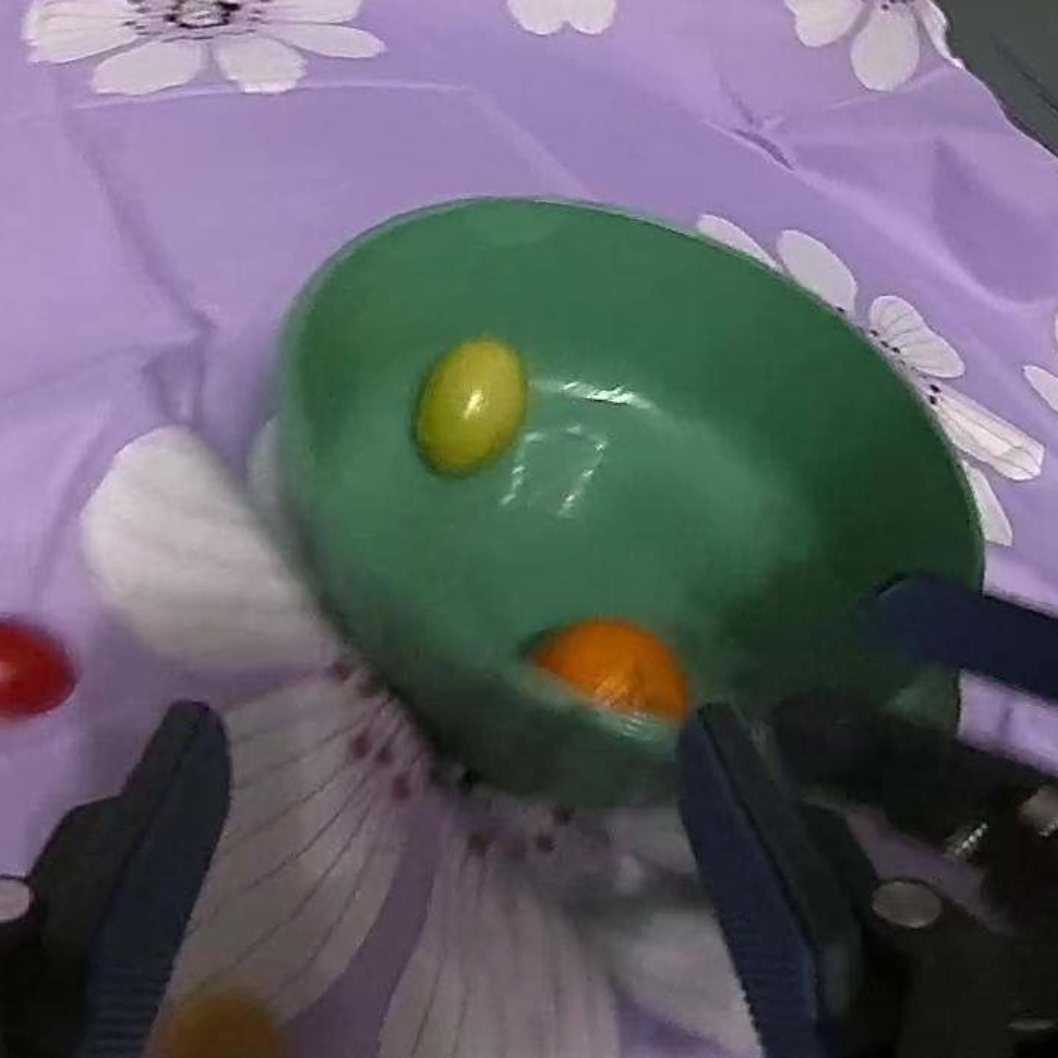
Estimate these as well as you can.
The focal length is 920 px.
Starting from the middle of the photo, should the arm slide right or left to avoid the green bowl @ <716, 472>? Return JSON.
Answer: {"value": "left"}
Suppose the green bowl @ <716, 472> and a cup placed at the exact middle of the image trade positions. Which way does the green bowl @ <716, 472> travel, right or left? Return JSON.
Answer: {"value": "left"}
